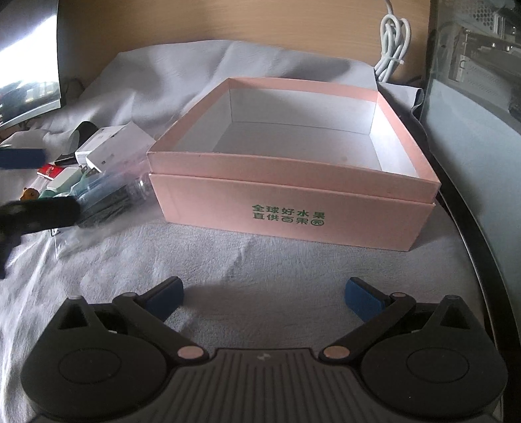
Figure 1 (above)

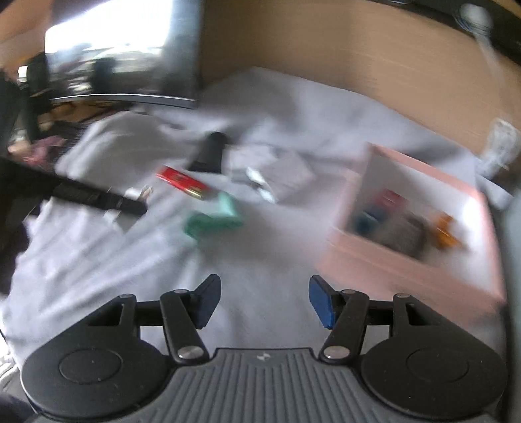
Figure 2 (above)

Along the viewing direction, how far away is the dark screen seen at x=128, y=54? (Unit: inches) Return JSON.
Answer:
{"answer_in": 14.9}
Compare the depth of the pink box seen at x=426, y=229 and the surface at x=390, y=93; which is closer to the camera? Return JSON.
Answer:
{"answer": "pink box seen at x=426, y=229"}
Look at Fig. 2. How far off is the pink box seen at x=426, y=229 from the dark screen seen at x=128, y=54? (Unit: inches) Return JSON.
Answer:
{"answer_in": 24.4}
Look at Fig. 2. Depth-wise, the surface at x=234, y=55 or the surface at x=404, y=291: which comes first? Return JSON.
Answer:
{"answer": "surface at x=404, y=291"}
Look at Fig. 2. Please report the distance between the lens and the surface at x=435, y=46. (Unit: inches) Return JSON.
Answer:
{"answer_in": 9.6}
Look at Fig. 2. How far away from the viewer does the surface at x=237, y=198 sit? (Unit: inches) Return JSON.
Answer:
{"answer_in": 12.9}
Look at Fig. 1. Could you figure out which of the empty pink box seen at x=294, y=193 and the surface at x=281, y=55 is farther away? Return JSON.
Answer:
{"answer": "surface at x=281, y=55"}
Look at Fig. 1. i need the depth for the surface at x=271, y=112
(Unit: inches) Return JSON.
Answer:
{"answer_in": 12.0}
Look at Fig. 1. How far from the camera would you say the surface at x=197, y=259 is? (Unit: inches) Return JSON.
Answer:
{"answer_in": 6.6}
